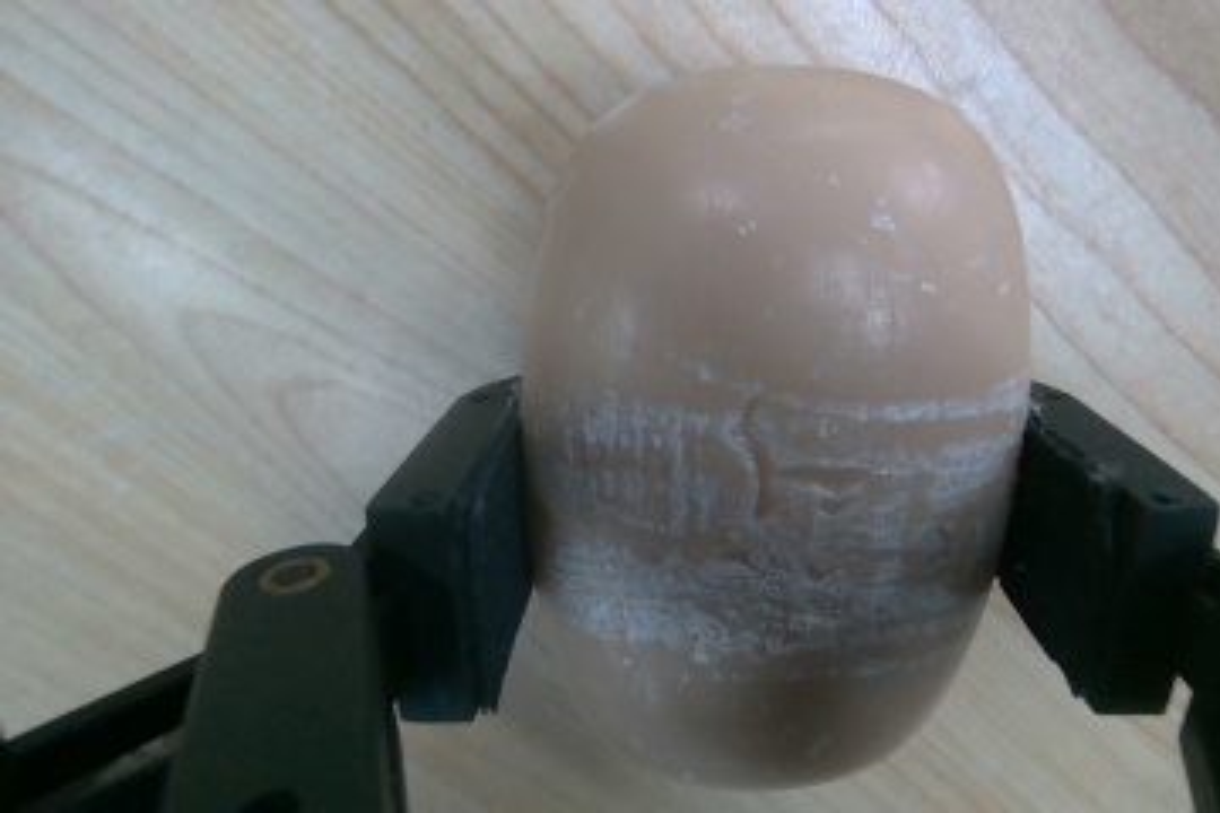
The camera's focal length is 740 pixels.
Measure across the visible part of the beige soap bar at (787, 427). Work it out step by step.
True span: about 5.1 cm
Edge pixels: (522, 419), (1016, 434)
Apparent span = sqrt((1016 - 522)^2 + (434 - 419)^2) = 494 px
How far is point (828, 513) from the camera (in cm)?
6.9
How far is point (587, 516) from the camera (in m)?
0.073
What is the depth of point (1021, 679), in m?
0.128
